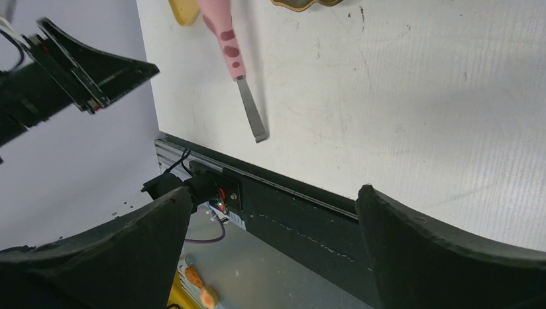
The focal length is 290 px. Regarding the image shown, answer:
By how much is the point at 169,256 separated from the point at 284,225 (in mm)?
419

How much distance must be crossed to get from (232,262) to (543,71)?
0.67m

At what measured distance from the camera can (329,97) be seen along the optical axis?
0.38 metres

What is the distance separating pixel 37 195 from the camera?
0.70 m

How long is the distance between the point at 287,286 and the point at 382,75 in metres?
0.44

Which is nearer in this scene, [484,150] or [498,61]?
[498,61]

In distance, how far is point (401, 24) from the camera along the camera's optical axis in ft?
0.97

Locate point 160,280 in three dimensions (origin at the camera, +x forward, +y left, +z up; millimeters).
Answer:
(109, 43, -48)

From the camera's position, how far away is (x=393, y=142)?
1.100 feet

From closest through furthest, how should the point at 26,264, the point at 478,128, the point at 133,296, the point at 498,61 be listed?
the point at 26,264, the point at 133,296, the point at 498,61, the point at 478,128

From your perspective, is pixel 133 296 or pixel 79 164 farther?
pixel 79 164

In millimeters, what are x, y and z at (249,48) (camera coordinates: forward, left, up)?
(467, 38, 173)

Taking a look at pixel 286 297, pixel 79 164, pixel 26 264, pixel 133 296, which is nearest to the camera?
pixel 26 264

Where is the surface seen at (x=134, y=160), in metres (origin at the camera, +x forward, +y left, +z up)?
(0.835, 0.404, -0.017)

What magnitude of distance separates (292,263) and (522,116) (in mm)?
421

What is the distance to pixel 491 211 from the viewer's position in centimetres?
28.2

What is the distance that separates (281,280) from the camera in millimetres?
582

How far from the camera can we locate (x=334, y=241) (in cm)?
44.6

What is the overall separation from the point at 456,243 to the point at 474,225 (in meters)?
0.28

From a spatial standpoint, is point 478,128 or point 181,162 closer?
point 478,128

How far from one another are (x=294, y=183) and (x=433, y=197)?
0.718 ft

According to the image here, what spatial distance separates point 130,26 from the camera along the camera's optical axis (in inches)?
28.82

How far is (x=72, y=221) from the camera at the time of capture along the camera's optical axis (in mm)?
767
